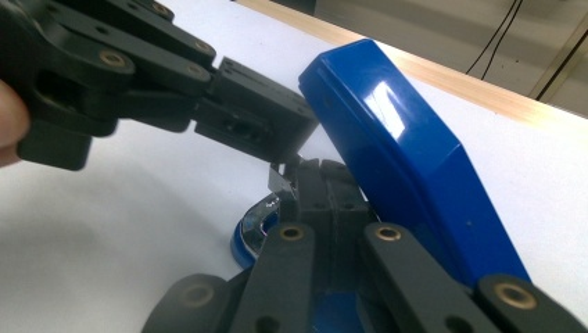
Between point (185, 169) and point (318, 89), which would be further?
point (185, 169)

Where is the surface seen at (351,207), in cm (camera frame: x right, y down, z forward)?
(1.3, 0.9, 6.6)

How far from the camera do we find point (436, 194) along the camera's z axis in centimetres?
6.5

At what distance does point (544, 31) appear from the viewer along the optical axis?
100.2 cm

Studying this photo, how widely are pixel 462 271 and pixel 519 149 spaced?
0.185 metres

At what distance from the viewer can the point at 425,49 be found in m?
1.231

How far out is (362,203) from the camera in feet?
0.221

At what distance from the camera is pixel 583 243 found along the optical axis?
0.153m

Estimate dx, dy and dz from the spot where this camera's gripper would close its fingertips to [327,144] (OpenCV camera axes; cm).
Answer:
(1.3, -2.0, 8.3)

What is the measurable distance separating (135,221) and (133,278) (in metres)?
0.030

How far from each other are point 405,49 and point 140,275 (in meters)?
1.386

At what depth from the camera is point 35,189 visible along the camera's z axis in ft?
0.513

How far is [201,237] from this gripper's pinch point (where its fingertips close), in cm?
6.6

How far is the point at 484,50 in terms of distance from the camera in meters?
1.113

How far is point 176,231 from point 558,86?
138.8cm

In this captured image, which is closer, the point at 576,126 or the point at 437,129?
the point at 437,129

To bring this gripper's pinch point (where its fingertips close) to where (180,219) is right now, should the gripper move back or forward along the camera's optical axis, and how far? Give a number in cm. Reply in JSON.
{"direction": "forward", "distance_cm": 3.6}

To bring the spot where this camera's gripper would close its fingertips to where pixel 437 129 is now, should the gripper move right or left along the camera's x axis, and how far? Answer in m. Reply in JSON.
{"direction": "right", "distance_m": 0.026}

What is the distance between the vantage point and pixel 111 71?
7.1 centimetres

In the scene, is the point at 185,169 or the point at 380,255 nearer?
the point at 380,255

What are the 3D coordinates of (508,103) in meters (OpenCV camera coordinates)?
(0.208, -0.061, 0.289)

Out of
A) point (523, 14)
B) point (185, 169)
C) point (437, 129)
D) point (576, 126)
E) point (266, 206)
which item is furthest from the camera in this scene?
point (523, 14)

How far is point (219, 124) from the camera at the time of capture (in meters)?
0.100

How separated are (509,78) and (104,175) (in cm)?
137.6

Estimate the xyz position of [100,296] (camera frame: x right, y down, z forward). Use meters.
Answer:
(-0.078, 0.052, 0.120)

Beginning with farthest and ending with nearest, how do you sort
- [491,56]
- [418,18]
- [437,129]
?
[418,18]
[491,56]
[437,129]
